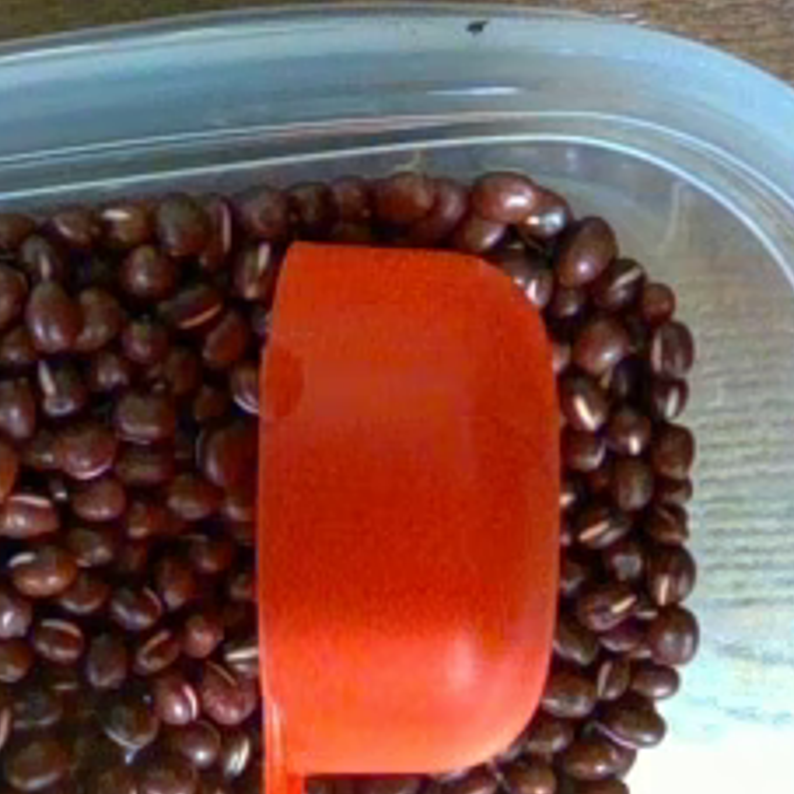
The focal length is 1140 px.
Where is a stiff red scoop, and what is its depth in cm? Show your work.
Pixel: (407, 515)
Opposite edges: (260, 650), (550, 650)
Size in the image = 550 − 260 = 290 px
True size ≈ 2.8 cm
Depth = focal length × true size ÷ size in the image = 1140 × 2.8 ÷ 290 = 11.0 cm
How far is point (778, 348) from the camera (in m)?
0.17
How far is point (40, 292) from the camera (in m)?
0.12
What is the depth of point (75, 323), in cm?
12.1
